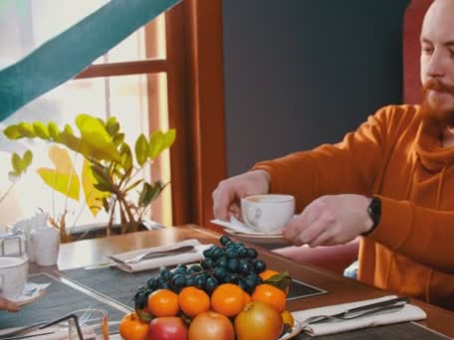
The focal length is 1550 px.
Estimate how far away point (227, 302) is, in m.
2.258
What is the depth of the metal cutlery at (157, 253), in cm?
291.3
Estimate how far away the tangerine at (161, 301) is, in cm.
225.3
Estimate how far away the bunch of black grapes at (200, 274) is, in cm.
233.2
